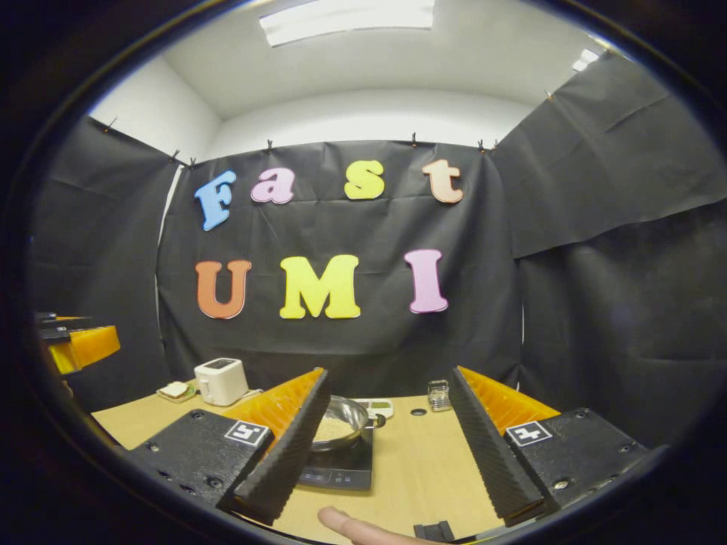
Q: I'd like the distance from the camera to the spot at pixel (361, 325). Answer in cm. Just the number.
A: 101.2
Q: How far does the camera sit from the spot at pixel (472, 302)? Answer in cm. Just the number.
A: 97.7
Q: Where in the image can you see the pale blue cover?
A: Not in view.
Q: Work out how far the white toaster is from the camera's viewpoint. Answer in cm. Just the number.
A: 68.0
